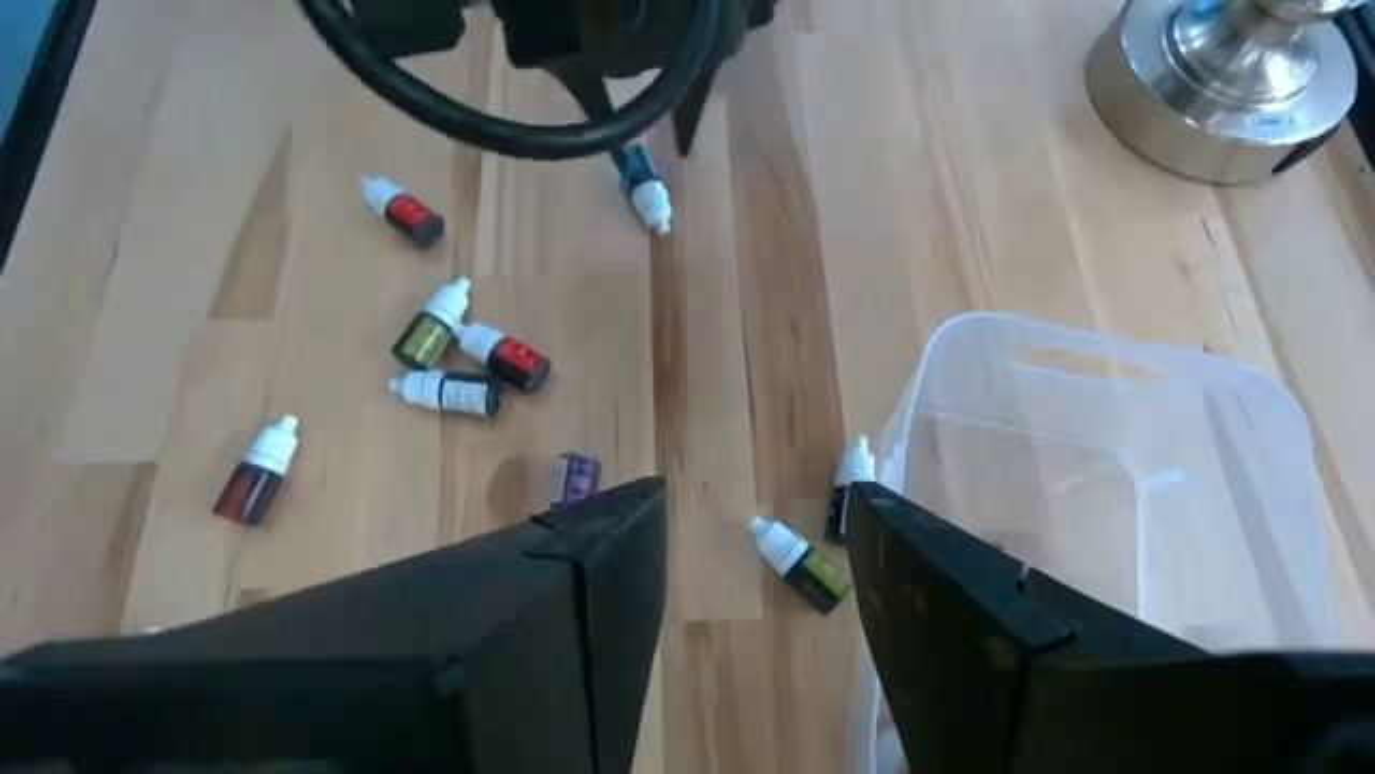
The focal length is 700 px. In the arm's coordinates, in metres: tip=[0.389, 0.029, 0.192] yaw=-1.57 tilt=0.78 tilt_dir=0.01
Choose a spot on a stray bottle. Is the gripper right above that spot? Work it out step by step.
Stray bottle: at (804, 568)
Where the gripper would land: (733, 628)
Offset right in the picture ~ 0.028 m
Offset up in the picture ~ 0.021 m
Picture right, in the arm's axes = (cos(yaw), sin(yaw)) = (cos(-1.57), sin(-1.57)) = (0.001, -1.000)
Picture up, in the arm's axes = (-sin(yaw), cos(yaw)) = (1.000, 0.001)
Move = offset right * picture right + offset up * picture up = 0.028 * (0.001, -1.000) + 0.021 * (1.000, 0.001) = (0.021, -0.028) m
New position = tip + move = (0.389, 0.029) + (0.021, -0.028) = (0.410, 0.001) m
Length of the move = sqrt(0.021**2 + (-0.028)**2) = 0.035 m
Lined up (within 0.02 m)? 0.035 >= 0.02, so no
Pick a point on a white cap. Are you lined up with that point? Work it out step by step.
White cap: at (273, 448)
Where the gripper would land: (733, 628)
Offset right in the picture ~ -0.194 m
Offset up in the picture ~ 0.068 m
Picture right, in the arm's axes = (cos(yaw), sin(yaw)) = (cos(-1.57), sin(-1.57)) = (0.001, -1.000)
Picture up, in the arm's axes = (-sin(yaw), cos(yaw)) = (1.000, 0.001)
Move = offset right * picture right + offset up * picture up = -0.194 * (0.001, -1.000) + 0.068 * (1.000, 0.001) = (0.068, 0.194) m
New position = tip + move = (0.389, 0.029) + (0.068, 0.194) = (0.457, 0.223) m
Length of the move = sqrt(0.068**2 + 0.194**2) = 0.206 m
Lined up (within 0.02 m)? 0.206 >= 0.02, so no
